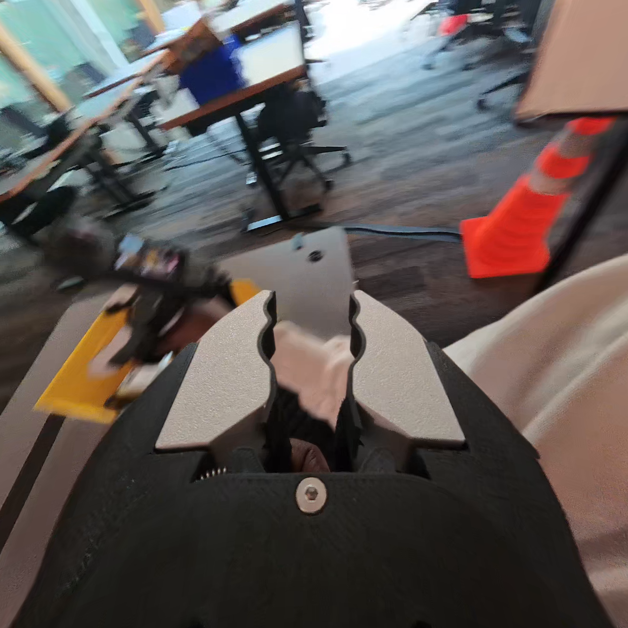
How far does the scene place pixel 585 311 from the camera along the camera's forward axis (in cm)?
16.2

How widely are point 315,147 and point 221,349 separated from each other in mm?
2336

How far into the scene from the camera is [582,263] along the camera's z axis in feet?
3.531

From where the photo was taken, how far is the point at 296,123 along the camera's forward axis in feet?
5.608

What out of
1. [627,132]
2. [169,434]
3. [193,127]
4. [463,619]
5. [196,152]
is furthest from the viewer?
[196,152]

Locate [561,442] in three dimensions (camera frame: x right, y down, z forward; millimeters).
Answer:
(132, 69, 141)

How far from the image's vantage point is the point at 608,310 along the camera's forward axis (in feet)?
0.510

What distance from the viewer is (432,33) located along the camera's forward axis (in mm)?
3071

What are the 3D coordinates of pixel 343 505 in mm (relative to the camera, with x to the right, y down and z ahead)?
(5, 35, 48)

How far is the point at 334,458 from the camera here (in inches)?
11.70

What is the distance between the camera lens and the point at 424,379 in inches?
3.07

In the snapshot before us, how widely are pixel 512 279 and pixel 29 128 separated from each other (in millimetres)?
4509

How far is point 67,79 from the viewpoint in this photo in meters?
3.576

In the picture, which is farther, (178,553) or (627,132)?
(627,132)

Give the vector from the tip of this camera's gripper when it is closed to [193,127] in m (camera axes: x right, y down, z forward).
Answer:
(-0.635, -0.973, 1.246)

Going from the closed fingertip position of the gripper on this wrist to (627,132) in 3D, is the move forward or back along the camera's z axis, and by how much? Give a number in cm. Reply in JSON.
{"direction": "forward", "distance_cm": 18.6}

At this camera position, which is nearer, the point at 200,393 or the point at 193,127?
the point at 200,393

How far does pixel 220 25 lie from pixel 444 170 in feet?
6.614

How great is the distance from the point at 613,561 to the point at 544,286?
0.608 meters

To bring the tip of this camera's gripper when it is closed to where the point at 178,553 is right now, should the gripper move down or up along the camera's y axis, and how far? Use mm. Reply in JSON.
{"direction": "down", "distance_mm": 48}

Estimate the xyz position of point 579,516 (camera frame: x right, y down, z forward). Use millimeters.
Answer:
(133, 102, 132)

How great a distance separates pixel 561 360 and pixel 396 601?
0.186 metres

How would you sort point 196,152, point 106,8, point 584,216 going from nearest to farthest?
point 584,216, point 196,152, point 106,8

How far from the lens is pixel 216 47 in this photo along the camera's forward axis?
3.722 feet

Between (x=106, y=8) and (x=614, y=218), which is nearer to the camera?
(x=614, y=218)

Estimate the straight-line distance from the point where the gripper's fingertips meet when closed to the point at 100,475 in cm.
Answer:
10.8

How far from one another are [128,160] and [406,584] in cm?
487.2
